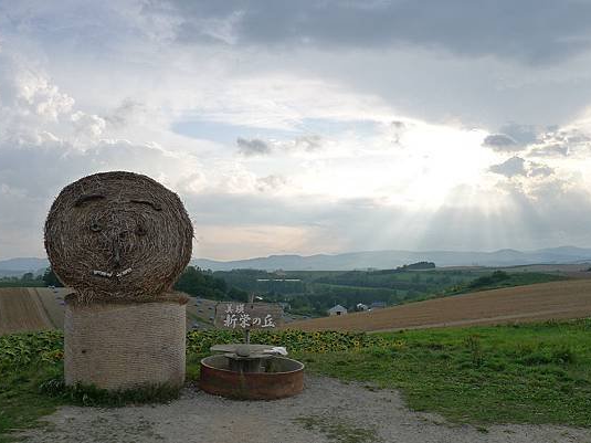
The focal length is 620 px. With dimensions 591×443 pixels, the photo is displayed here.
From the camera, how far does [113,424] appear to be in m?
8.28

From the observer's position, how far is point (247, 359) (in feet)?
36.8

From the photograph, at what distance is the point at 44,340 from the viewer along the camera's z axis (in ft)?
49.1

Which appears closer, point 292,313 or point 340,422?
point 340,422

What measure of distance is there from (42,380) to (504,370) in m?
9.09

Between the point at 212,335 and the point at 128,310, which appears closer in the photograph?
the point at 128,310

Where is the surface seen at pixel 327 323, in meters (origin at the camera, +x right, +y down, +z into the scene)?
(1.63, 5.16, 31.38)

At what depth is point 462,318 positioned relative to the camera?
97.9ft

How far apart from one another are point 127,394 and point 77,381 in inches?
32.3

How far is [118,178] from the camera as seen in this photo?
10521mm

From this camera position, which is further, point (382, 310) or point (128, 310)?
point (382, 310)

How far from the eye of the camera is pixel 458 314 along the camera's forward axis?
106 ft

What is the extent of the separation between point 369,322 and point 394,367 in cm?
1787

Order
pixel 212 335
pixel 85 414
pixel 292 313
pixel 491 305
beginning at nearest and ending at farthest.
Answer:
pixel 85 414
pixel 212 335
pixel 491 305
pixel 292 313

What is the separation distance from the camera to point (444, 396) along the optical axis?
35.0ft

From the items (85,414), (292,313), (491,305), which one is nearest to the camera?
(85,414)

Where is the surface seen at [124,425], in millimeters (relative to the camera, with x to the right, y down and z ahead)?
(-2280, 2721, 8237)

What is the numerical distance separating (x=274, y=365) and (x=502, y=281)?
1997 inches

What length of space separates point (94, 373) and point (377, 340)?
401 inches

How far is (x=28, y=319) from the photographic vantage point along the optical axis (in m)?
28.5

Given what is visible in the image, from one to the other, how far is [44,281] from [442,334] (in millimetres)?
51474

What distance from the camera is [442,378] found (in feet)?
40.2

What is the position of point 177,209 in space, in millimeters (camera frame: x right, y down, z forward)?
(-2035, -209, 10650)
